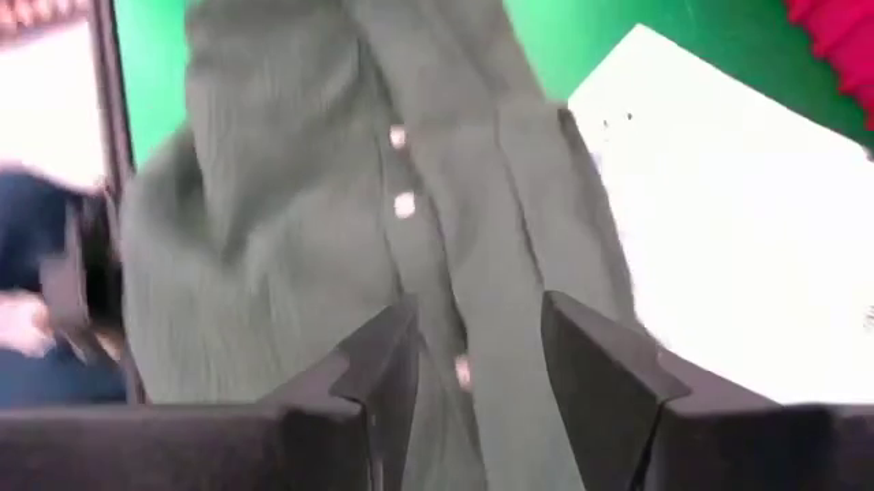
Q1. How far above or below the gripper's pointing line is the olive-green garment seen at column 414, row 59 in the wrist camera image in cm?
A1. up: 7

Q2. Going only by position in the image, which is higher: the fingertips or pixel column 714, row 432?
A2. the fingertips

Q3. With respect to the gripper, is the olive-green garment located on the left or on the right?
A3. left

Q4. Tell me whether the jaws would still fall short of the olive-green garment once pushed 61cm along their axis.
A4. no

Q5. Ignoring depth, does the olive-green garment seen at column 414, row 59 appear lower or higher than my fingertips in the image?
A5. higher

